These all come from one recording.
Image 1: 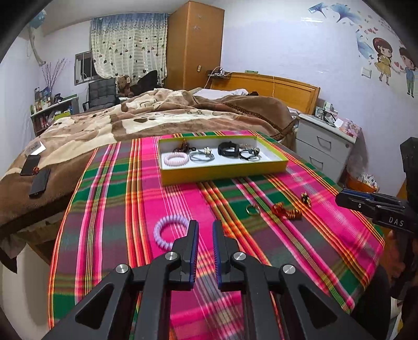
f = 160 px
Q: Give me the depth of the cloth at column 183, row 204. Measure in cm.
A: 24.6 cm
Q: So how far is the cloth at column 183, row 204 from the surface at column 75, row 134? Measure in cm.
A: 84.6 cm
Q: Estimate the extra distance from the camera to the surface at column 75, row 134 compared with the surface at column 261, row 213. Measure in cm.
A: 39.3 cm
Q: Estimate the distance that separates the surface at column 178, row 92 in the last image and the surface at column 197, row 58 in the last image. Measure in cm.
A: 85.8 cm
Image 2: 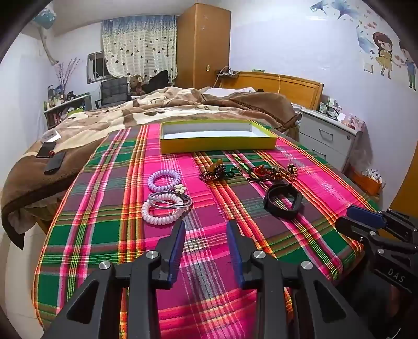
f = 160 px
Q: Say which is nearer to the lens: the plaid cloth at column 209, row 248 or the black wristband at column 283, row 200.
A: the plaid cloth
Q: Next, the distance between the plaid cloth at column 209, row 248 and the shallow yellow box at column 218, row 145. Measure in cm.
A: 24.0 cm
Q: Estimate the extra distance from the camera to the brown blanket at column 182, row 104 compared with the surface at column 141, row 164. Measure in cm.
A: 85.4 cm
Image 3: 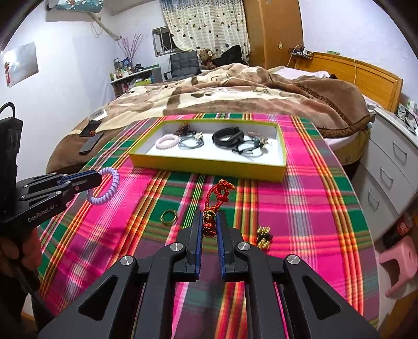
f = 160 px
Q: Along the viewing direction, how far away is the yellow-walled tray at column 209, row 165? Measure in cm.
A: 24.6 cm
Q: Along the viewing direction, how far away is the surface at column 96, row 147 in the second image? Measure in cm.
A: 48.8 cm
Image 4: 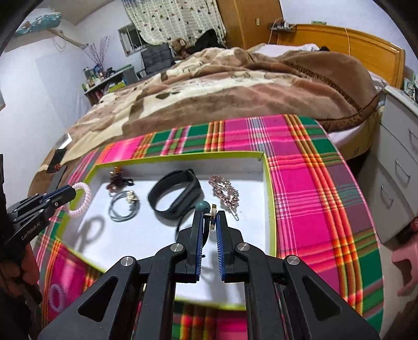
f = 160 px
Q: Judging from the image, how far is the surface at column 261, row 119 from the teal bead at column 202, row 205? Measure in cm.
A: 21.4 cm
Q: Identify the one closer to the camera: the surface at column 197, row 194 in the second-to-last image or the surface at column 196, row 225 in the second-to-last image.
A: the surface at column 196, row 225 in the second-to-last image
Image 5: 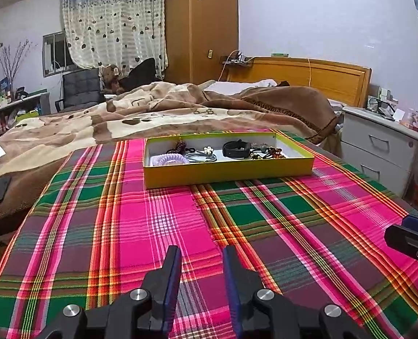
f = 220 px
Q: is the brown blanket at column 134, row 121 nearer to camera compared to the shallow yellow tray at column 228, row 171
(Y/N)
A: N
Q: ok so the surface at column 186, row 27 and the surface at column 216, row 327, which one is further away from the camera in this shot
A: the surface at column 186, row 27
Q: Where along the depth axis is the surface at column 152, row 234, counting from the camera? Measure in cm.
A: 22.4 cm
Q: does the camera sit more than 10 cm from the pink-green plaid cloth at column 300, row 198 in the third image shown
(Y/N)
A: Y
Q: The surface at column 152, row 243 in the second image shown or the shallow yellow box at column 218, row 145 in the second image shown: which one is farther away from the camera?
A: the shallow yellow box at column 218, row 145 in the second image shown
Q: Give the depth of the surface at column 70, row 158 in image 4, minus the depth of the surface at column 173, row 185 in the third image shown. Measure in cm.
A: 27.1 cm
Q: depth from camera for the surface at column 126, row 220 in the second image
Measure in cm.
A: 17.7 cm
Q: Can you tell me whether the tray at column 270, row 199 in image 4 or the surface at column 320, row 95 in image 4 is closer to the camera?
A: the tray at column 270, row 199 in image 4
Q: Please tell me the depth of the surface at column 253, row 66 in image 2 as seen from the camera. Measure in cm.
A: 151.7 cm
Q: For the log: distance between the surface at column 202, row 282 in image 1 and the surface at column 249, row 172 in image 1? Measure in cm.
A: 23.1 cm
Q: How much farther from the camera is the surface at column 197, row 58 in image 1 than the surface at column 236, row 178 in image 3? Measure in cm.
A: 140.7 cm
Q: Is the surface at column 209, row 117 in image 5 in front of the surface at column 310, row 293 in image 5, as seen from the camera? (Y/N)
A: N
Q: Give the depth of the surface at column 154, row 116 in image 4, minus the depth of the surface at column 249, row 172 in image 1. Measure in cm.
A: 21.7 cm
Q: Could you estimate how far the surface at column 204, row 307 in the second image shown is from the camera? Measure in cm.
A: 10.5 cm
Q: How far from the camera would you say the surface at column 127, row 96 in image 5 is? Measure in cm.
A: 144.5 cm
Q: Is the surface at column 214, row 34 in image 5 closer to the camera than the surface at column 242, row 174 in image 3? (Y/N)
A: N
